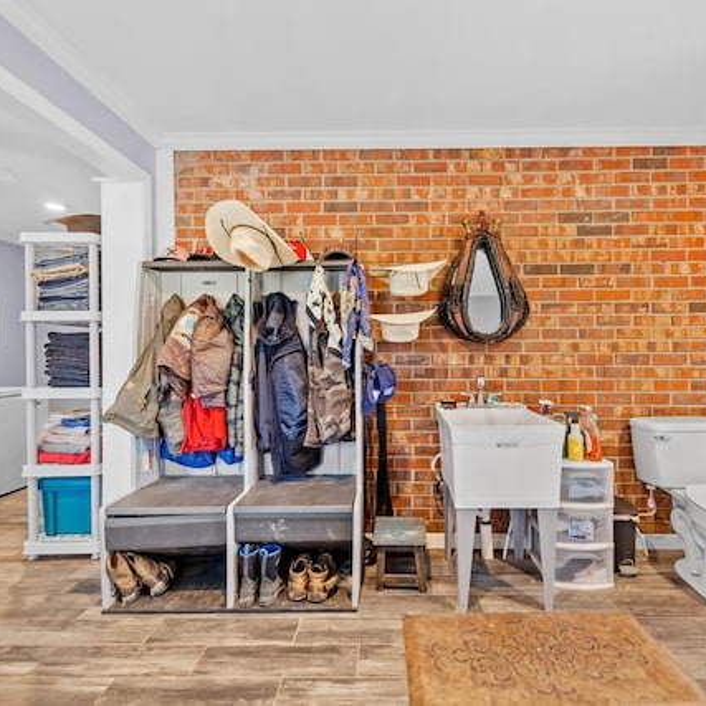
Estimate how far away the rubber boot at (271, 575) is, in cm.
232.0
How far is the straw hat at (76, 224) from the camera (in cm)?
306.1
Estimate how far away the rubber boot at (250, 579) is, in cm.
231.2
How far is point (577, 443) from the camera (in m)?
2.553
